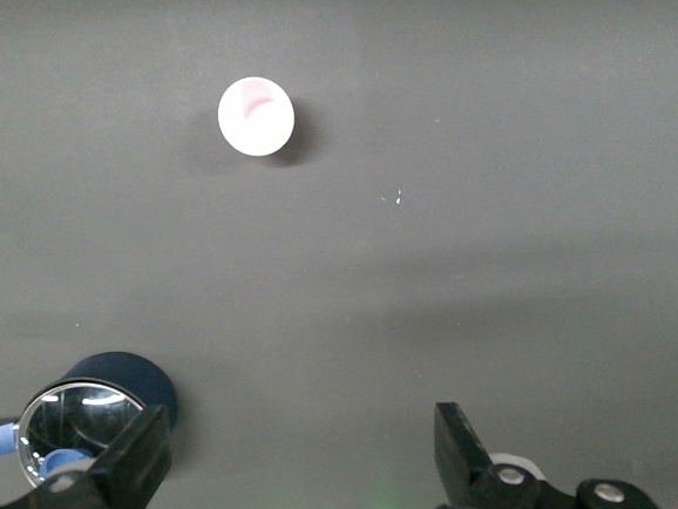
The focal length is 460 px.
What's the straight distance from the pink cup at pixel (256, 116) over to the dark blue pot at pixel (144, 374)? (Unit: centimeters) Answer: roughly 35.3 centimetres
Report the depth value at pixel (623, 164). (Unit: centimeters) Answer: roughly 56.0 centimetres
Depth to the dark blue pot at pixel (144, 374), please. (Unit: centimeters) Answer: roughly 57.6 centimetres
